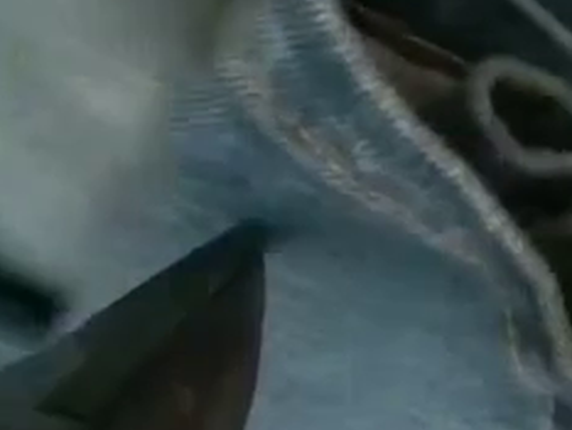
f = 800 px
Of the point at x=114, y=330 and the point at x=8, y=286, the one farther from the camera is the point at x=8, y=286.
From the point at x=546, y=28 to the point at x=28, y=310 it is 12.0 cm.
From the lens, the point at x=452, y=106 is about 9.5 cm away.
